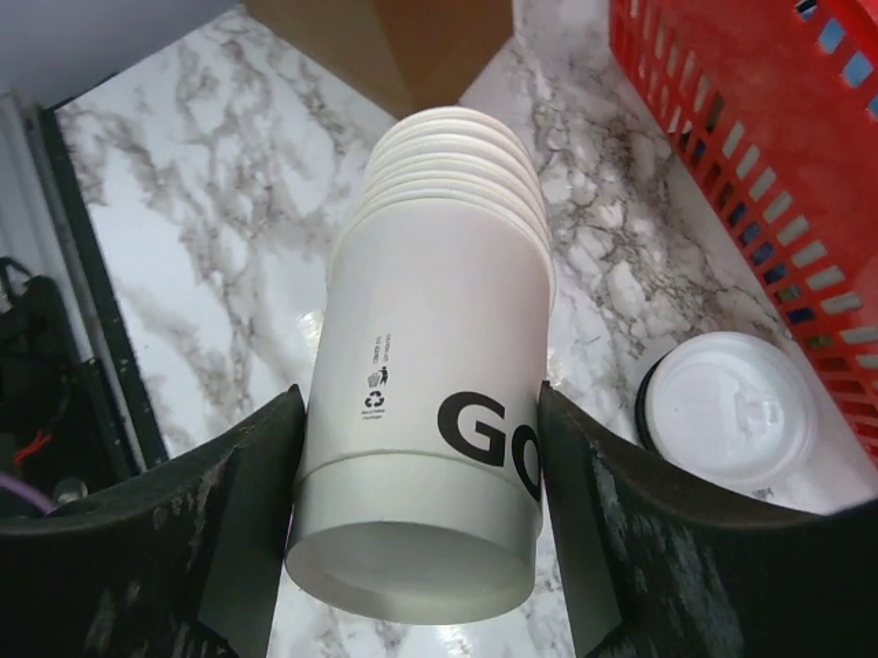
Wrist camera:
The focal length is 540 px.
If the round white lid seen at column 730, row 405 were pushed directly away from the centre of the photo, which way would it move in the image, left or right?
=> Right.
If the gripper and the round white lid were listed in the camera's left-to-right order, would the round white lid come last?
=> Yes.
